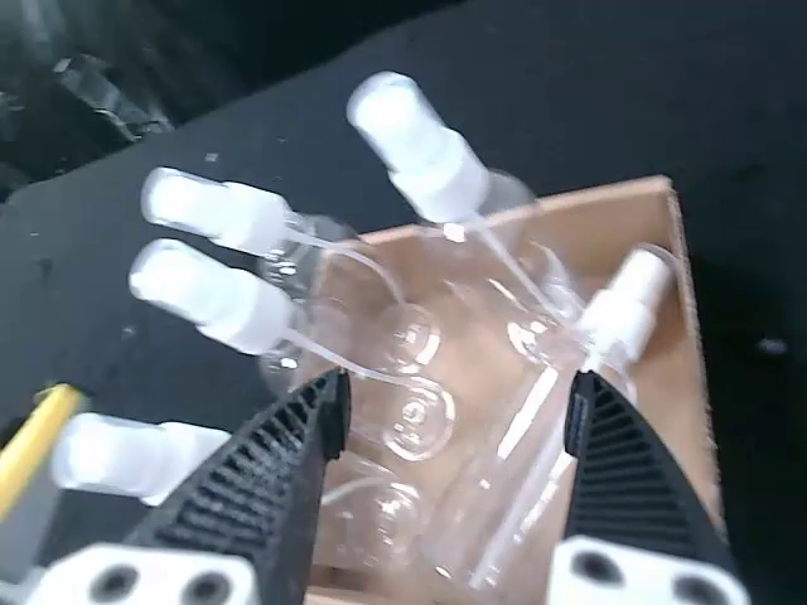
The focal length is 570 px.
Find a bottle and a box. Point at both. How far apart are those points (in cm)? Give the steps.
Bottle: pixel (492, 507), depth: about 22.3 cm
Box: pixel (595, 223), depth: about 22.2 cm
Gap in the image plane: about 11.7 cm
Depth gap = 22.3 - 22.2 = 0.1 cm
Distance = sqrt(gap in the image plane^2 + depth gap^2) = sqrt(11.7^2 + 0.1^2) = 11.7 cm
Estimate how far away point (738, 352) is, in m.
0.204
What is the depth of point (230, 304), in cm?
15.8
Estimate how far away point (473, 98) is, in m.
0.325
